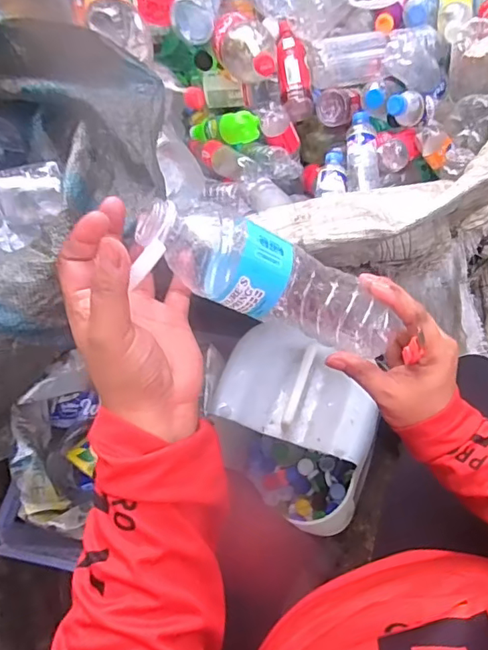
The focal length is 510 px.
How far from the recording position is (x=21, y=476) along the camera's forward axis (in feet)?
2.216

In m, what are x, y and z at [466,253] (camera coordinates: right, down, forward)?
(0.413, -0.130, 0.899)

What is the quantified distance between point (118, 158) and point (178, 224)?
0.312m

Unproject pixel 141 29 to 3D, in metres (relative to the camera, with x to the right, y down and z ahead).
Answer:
(-0.141, -0.435, 0.836)

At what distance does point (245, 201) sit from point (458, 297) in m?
0.425

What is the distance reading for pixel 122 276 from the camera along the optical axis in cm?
27.6

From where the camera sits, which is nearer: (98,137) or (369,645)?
(369,645)

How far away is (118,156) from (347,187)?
1.475 ft

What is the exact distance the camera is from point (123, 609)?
28.6 centimetres

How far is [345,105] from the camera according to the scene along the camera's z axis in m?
0.904

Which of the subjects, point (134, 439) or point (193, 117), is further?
point (193, 117)

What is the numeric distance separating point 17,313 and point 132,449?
282 millimetres

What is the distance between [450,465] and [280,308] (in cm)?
17.4

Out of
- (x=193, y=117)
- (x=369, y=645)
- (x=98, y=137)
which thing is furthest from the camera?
(x=193, y=117)

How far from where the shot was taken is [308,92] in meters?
0.915

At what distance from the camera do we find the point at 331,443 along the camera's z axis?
689 millimetres

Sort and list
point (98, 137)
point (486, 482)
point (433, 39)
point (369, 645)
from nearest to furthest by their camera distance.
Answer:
point (369, 645)
point (486, 482)
point (98, 137)
point (433, 39)

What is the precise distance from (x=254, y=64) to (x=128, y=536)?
2.444ft

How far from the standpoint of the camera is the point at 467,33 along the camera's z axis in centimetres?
78.1

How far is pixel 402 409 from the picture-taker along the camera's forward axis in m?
0.360

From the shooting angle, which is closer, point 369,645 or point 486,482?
point 369,645

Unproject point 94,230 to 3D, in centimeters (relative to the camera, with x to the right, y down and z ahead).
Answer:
(-8.0, -5.1, 31.1)

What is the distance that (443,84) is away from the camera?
0.880m
